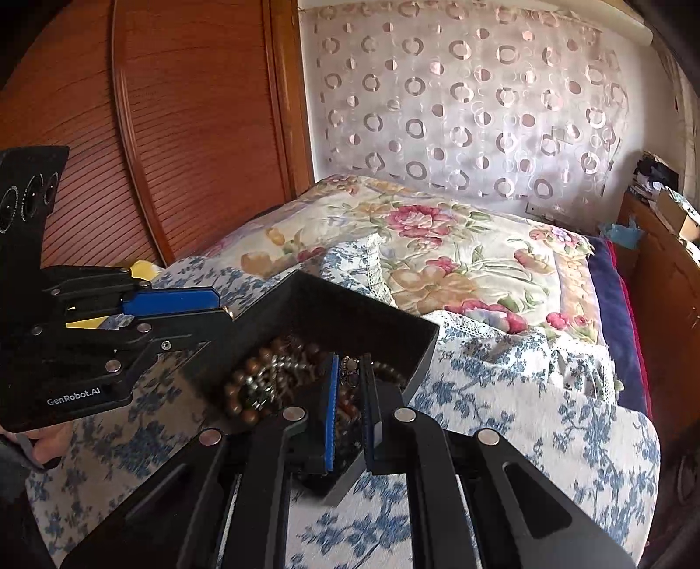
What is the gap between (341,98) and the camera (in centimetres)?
166.6

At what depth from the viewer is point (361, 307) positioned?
0.640ft

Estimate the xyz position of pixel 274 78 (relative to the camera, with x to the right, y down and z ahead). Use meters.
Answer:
(-0.334, -0.978, 0.890)

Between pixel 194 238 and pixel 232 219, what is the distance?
204 mm

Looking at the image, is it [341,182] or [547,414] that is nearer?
[547,414]

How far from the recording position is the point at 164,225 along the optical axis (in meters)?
0.75

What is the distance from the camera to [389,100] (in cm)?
153.6

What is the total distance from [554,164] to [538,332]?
5.004 feet

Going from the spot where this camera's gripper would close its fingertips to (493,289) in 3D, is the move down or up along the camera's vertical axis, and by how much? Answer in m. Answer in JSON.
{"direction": "up", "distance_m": 0.054}

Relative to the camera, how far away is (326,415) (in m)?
0.08

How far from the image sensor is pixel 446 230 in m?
0.94

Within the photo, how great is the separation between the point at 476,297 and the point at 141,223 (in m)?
1.06

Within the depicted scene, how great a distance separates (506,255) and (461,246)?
167 mm

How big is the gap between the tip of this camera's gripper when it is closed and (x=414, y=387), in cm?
6.1

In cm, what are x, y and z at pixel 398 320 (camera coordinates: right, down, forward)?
(3.3, 1.7, 18.0)

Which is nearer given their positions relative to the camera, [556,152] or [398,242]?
[398,242]

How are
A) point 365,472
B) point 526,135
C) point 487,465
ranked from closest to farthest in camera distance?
point 487,465 < point 365,472 < point 526,135

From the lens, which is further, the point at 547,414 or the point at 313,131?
the point at 313,131

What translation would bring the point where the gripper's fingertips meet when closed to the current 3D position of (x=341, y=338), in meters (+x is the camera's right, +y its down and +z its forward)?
(-0.007, -0.002, 0.087)

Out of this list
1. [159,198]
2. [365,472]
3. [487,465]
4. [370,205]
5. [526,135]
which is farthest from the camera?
[526,135]

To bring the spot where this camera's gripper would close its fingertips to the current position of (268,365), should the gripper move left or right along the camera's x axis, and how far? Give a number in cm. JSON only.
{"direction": "left", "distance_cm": 6.3}

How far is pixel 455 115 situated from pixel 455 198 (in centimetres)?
63.0

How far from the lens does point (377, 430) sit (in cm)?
7.5

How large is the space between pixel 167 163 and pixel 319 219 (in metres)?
0.62

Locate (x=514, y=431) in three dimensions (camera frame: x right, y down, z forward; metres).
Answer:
(0.122, 0.100, 0.153)

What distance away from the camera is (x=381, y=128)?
170.9 cm

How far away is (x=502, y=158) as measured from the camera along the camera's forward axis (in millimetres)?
1427
